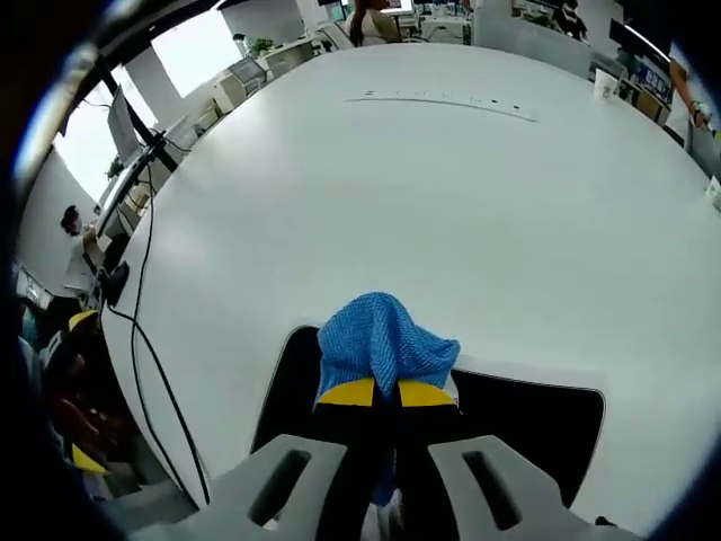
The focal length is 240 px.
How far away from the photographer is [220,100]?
270.0 centimetres

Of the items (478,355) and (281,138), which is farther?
(281,138)

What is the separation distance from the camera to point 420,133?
0.23m

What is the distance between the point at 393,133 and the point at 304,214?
144mm

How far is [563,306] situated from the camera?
0.13 meters

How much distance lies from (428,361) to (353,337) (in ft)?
0.13

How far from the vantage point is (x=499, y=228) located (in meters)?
0.17

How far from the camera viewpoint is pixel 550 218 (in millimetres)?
162

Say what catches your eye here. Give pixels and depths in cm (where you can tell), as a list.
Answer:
- blue cleaning cloth [383, 338]: 10.9 cm
- mirror [541, 423]

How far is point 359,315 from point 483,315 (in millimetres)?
81

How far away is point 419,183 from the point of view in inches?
7.82

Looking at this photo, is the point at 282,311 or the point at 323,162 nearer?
the point at 282,311

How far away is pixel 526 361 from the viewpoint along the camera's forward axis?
12.1 cm

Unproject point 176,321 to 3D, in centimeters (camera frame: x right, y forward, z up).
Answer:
(-21.0, 18.4, -5.0)

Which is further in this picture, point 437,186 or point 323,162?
point 323,162

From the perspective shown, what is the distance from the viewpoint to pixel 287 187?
22.9 cm

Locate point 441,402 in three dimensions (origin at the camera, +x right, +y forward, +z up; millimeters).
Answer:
(28, 85, -53)

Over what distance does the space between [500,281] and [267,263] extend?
0.605 feet
